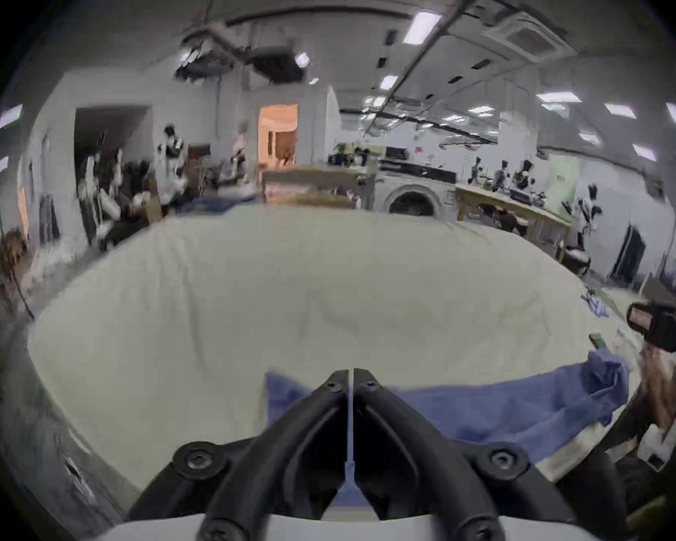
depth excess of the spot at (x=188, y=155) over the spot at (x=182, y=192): 0.9 m
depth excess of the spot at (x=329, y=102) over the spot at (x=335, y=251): 4.6 m
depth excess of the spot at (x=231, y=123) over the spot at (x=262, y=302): 4.1 m
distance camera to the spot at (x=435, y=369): 0.3 m
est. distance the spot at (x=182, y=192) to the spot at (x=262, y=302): 3.6 m
